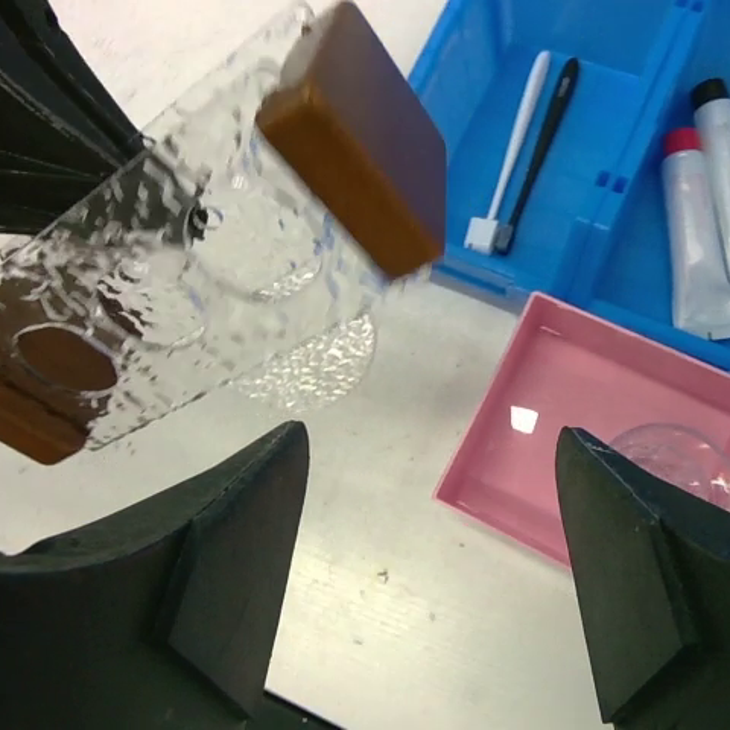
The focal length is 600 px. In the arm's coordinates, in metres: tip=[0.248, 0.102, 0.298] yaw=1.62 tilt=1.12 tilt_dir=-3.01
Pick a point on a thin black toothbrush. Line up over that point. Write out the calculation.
Thin black toothbrush: at (568, 82)
Where the gripper would land: (497, 487)
Offset right in the picture ~ 0.065 m
Offset up in the picture ~ 0.323 m
Picture right, in the arm's axes = (cos(yaw), sin(yaw)) = (cos(1.62), sin(1.62)) = (-0.049, 0.999)
Picture up, in the arm's axes = (-sin(yaw), cos(yaw)) = (-0.999, -0.049)
Move = offset right * picture right + offset up * picture up = 0.065 * (-0.049, 0.999) + 0.323 * (-0.999, -0.049) = (-0.326, 0.049) m
New position = tip + move = (0.248, 0.102) + (-0.326, 0.049) = (-0.078, 0.151) m
Length of the move = sqrt((-0.326)**2 + 0.049**2) = 0.330 m
Lined up before the move (within 0.02 m)? 0.330 >= 0.02, so no
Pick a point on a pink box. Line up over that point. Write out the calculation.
Pink box: at (574, 368)
Where the gripper would land: (497, 487)
Offset right in the picture ~ 0.058 m
Offset up in the picture ~ 0.086 m
Picture right, in the arm's axes = (cos(yaw), sin(yaw)) = (cos(1.62), sin(1.62)) = (-0.049, 0.999)
Picture up, in the arm's axes = (-sin(yaw), cos(yaw)) = (-0.999, -0.049)
Move = offset right * picture right + offset up * picture up = 0.058 * (-0.049, 0.999) + 0.086 * (-0.999, -0.049) = (-0.089, 0.054) m
New position = tip + move = (0.248, 0.102) + (-0.089, 0.054) = (0.159, 0.156) m
Length of the move = sqrt((-0.089)**2 + 0.054**2) = 0.104 m
Lined up before the move (within 0.02 m)? 0.104 >= 0.02, so no
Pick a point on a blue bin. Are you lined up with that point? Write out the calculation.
Blue bin: at (472, 67)
Where the gripper would land: (497, 487)
Offset right in the picture ~ -0.011 m
Offset up in the picture ~ 0.315 m
Picture right, in the arm's axes = (cos(yaw), sin(yaw)) = (cos(1.62), sin(1.62)) = (-0.049, 0.999)
Picture up, in the arm's axes = (-sin(yaw), cos(yaw)) = (-0.999, -0.049)
Move = offset right * picture right + offset up * picture up = -0.011 * (-0.049, 0.999) + 0.315 * (-0.999, -0.049) = (-0.314, -0.026) m
New position = tip + move = (0.248, 0.102) + (-0.314, -0.026) = (-0.066, 0.076) m
Length of the move = sqrt((-0.314)**2 + (-0.026)**2) = 0.315 m
Lined up (within 0.02 m)? 0.315 >= 0.02, so no
